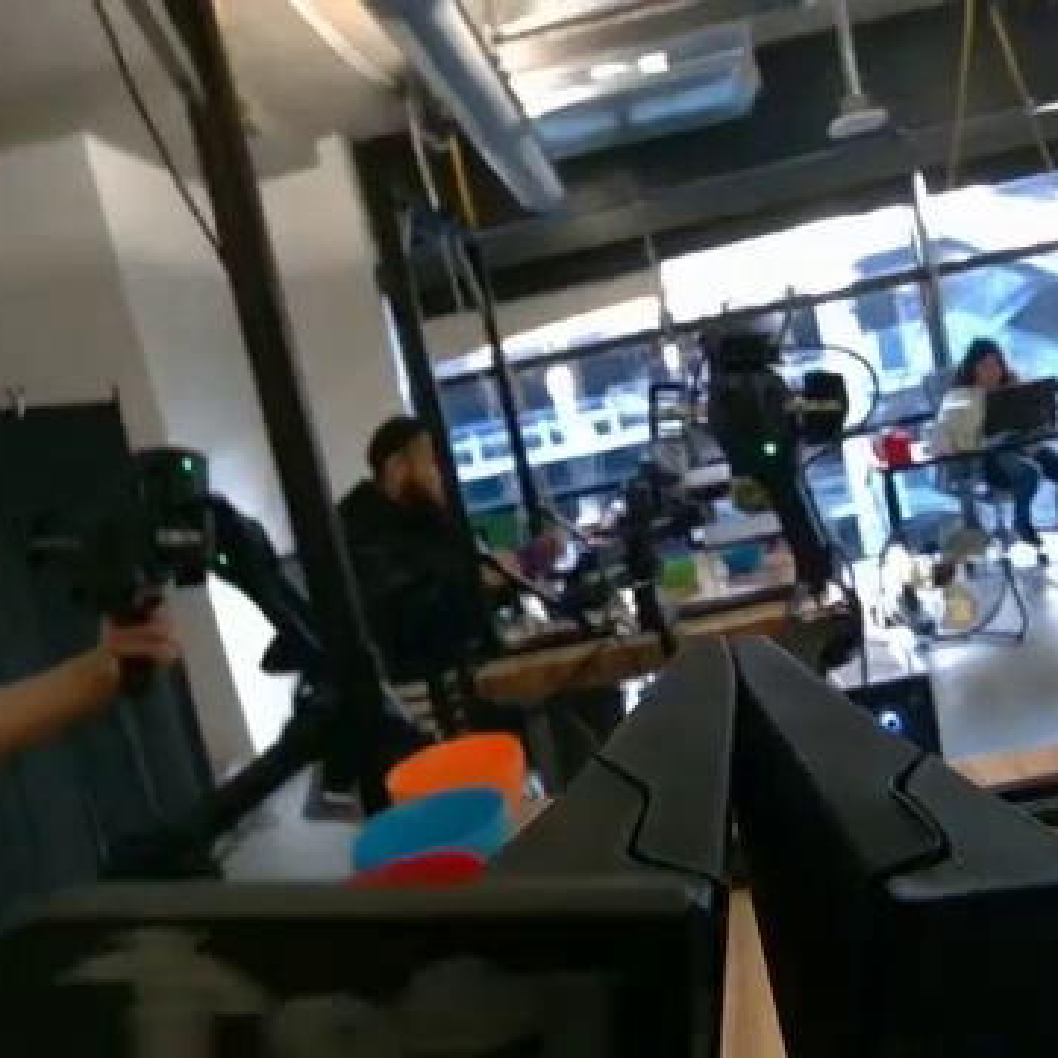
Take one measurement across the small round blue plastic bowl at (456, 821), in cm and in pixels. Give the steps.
Real span ≈ 10.9 cm
Edge pixels: (356, 836), (505, 818)
Span in pixels = √((505 − 356)² + (836 − 818)²) = 150 px
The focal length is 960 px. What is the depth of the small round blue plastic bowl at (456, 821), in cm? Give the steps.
Depth = focal length × real span ÷ span in pixels = 960 × 10.9 ÷ 150 = 69.8 cm
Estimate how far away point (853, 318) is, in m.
4.799
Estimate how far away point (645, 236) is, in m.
4.811
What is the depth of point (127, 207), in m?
3.975
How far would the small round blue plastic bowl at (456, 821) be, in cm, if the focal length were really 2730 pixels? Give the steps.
Depth = focal length × real span ÷ span in pixels = 2730 × 10.9 ÷ 150 = 198.4 cm
